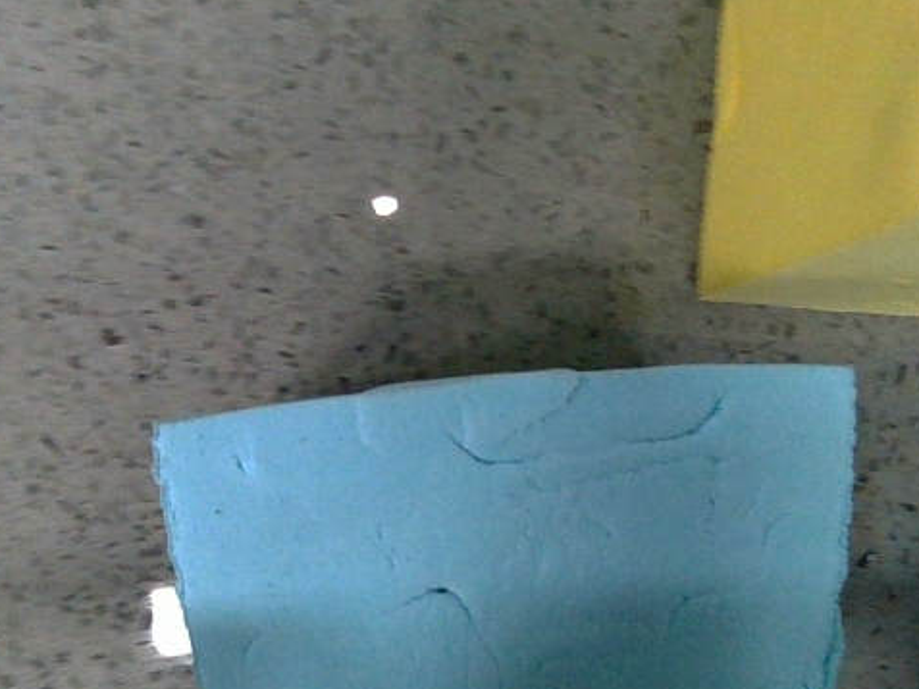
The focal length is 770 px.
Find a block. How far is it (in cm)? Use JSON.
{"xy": [515, 632], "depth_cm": 6.8}
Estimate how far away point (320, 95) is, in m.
0.124
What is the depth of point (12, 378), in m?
0.131
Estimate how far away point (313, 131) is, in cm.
12.5
